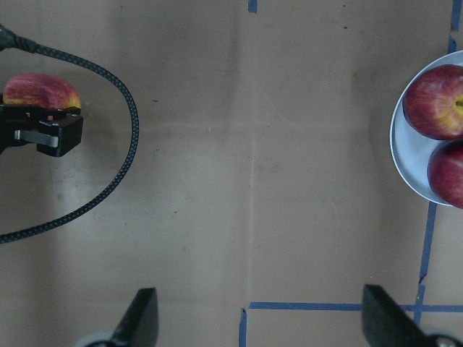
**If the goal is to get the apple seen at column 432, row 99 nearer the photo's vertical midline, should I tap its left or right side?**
Right

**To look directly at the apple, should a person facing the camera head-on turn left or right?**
Left

